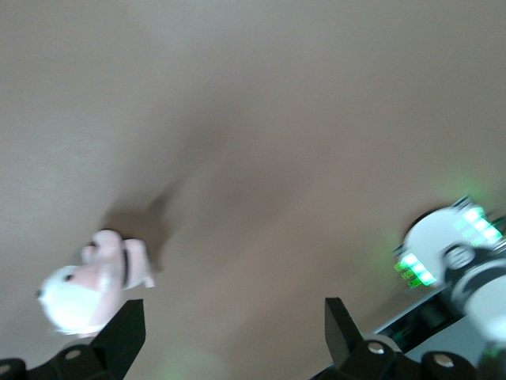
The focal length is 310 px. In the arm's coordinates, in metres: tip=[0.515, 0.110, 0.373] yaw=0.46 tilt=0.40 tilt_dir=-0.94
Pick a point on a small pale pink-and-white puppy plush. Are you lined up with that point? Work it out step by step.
Small pale pink-and-white puppy plush: at (80, 297)
Going straight down, the gripper lands at: (227, 113)
Offset right in the picture ≈ -0.232 m
Offset up in the picture ≈ -0.225 m
Picture right, in the arm's axes = (cos(yaw), sin(yaw)) = (cos(0.46), sin(0.46)) = (0.896, 0.444)
Picture up, in the arm's axes = (-sin(yaw), cos(yaw)) = (-0.444, 0.896)
Move = offset right × picture right + offset up × picture up = -0.232 × (0.896, 0.444) + (-0.225) × (-0.444, 0.896) = (-0.108, -0.305) m
Target = tip + move = (0.515, 0.110) + (-0.108, -0.305) = (0.407, -0.195) m
Length of the move = √((-0.108)² + (-0.305)²) = 0.324 m
Lined up (within 0.02 m)? 0.324 ≥ 0.02, so no
